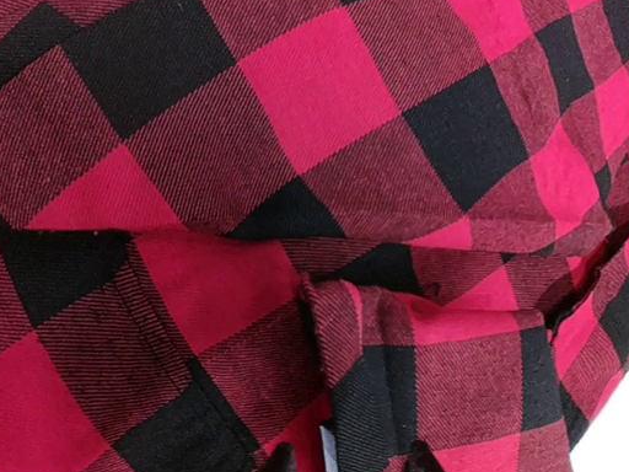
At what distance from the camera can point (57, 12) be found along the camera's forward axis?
0.293ft

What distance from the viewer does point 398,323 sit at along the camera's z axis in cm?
12.1

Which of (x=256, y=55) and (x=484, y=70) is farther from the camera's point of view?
(x=484, y=70)

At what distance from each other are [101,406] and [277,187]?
8.0 cm

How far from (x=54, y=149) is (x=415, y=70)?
0.357 ft

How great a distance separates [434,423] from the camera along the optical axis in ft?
0.393

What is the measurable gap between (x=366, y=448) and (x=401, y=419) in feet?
0.045

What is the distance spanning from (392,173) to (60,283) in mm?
101

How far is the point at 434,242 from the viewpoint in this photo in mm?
137

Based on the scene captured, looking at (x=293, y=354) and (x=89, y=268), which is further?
(x=293, y=354)

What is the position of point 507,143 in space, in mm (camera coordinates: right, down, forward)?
(69, -34, 143)

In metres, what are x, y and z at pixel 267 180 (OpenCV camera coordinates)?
(-0.014, -0.016, 0.123)

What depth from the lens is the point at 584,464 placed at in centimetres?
22.5

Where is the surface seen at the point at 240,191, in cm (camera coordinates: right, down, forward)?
(-2.1, -1.2, 12.0)

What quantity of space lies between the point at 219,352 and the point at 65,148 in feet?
0.232

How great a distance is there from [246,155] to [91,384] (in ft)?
0.251

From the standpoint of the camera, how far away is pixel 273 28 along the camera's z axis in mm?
114

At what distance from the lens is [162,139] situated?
108 millimetres

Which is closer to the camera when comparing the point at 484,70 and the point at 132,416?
the point at 132,416

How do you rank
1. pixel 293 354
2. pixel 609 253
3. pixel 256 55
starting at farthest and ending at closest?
pixel 609 253
pixel 293 354
pixel 256 55

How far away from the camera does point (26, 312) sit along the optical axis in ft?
0.317

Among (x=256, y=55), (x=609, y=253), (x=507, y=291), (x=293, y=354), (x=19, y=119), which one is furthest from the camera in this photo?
(x=609, y=253)

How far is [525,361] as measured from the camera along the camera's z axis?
0.126 meters
